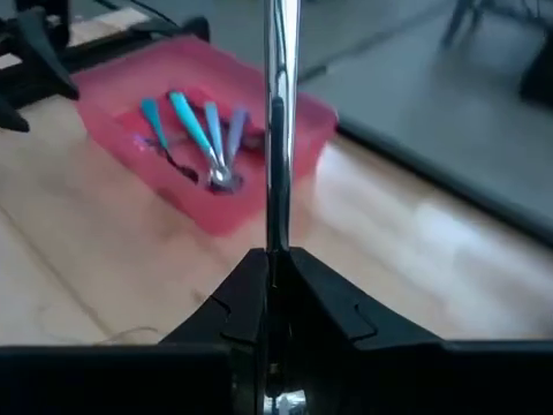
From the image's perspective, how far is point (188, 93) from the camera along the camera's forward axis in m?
0.527

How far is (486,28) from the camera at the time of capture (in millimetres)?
2951

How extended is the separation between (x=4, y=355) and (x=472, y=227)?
0.450 m

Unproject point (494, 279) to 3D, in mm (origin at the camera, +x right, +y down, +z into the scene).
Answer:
(210, 70, 375)

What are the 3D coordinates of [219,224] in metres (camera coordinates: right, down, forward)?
(-0.054, 0.016, 0.351)

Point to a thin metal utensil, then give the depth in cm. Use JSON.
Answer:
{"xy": [281, 115], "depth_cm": 10.0}

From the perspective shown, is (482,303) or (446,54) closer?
(482,303)

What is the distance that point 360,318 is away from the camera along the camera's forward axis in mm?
69

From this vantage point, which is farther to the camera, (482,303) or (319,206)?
(319,206)

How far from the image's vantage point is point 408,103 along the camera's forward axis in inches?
85.97

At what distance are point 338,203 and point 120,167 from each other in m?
0.248

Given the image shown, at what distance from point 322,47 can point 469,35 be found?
1.217 meters

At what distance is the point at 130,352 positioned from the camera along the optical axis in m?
0.034

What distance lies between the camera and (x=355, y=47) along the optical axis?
260.5 cm

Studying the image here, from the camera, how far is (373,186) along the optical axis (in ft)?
1.448

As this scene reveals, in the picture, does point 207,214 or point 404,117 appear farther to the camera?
point 404,117

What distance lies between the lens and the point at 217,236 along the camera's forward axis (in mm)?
367

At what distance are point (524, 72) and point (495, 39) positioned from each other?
1.559 feet
